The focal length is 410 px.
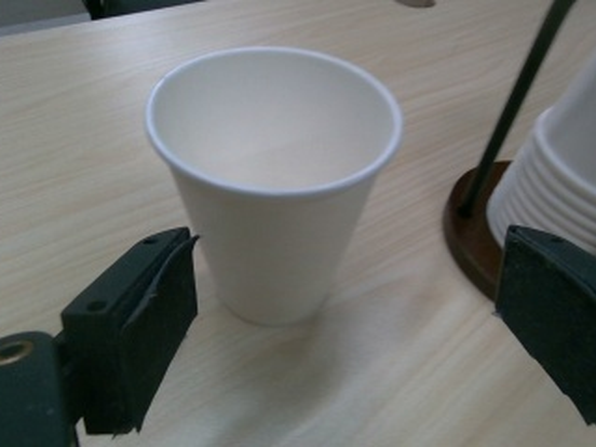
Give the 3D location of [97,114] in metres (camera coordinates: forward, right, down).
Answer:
(0.263, -0.129, -0.070)

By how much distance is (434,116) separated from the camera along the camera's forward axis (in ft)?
0.94

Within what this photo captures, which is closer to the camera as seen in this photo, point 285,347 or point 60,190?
point 285,347

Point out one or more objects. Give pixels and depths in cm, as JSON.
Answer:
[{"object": "cup", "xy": [278, 176], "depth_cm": 17.0}]

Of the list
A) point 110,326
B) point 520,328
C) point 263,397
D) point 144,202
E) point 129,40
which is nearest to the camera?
point 110,326

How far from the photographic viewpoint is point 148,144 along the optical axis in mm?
247

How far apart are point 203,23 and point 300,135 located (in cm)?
26.0

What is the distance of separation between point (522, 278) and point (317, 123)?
98mm

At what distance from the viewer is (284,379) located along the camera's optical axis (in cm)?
15.8

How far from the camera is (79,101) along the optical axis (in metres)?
0.27

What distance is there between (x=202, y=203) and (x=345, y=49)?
0.917 ft

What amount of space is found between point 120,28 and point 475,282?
0.34 m

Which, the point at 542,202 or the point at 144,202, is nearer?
the point at 542,202

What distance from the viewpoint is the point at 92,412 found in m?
0.07

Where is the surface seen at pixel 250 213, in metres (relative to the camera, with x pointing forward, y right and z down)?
(0.109, -0.013, -0.003)

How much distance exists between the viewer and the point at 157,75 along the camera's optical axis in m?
0.30

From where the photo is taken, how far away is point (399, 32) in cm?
37.4

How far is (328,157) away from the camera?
0.16 m
